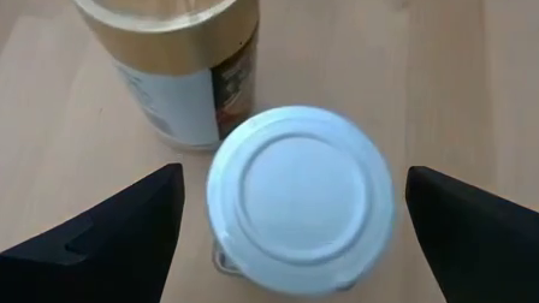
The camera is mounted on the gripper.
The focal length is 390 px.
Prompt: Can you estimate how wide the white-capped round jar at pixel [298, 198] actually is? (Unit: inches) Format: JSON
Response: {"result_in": 1.7}

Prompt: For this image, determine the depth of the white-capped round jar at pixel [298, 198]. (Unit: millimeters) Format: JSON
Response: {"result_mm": 88}

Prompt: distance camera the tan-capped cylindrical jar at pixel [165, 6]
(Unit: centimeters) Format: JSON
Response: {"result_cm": 11.1}

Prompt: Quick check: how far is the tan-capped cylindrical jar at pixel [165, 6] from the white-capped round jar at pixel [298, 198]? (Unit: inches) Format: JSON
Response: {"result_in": 2.6}

